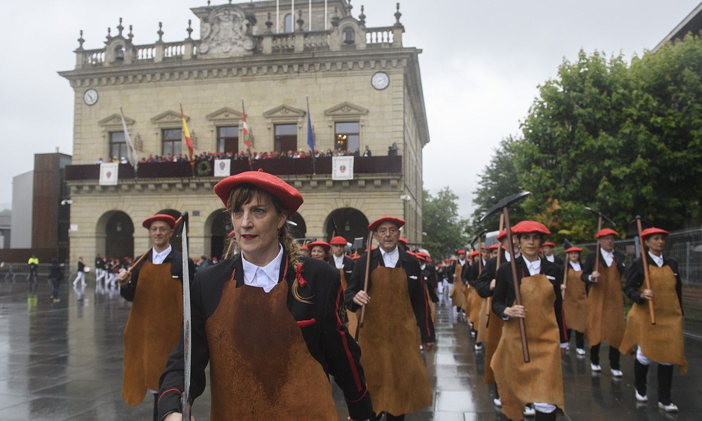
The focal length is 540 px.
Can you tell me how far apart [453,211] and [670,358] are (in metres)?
69.9

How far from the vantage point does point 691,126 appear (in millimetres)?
19859

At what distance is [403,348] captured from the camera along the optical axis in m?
5.39

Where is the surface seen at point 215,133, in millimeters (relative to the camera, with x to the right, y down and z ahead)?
(-7538, -4294, 30219)

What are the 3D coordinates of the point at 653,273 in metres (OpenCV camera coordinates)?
(3.84, 0.80, 6.87)

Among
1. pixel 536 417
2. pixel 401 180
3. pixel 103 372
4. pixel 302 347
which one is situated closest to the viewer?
pixel 302 347

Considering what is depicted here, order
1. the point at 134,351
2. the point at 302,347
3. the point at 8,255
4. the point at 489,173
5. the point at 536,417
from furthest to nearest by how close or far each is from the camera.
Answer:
the point at 489,173 > the point at 8,255 > the point at 134,351 > the point at 536,417 > the point at 302,347

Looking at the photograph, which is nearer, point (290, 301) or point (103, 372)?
point (290, 301)

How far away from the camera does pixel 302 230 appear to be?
103 ft

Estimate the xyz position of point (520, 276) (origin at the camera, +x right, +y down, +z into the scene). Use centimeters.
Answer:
(168, 65, 536)

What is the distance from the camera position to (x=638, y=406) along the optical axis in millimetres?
6523

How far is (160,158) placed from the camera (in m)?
29.9

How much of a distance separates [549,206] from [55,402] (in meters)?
20.8

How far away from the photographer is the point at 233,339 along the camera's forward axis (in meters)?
2.51

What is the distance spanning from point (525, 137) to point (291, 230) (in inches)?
881

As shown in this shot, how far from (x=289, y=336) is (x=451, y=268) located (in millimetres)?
19586

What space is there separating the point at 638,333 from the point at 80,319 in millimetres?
14226

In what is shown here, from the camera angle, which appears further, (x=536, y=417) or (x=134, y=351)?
(x=134, y=351)

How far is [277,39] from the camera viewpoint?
29.9 metres

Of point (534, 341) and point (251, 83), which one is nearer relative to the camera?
point (534, 341)

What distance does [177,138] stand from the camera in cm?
3091

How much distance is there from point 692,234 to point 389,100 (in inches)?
727

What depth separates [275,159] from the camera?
27.9m
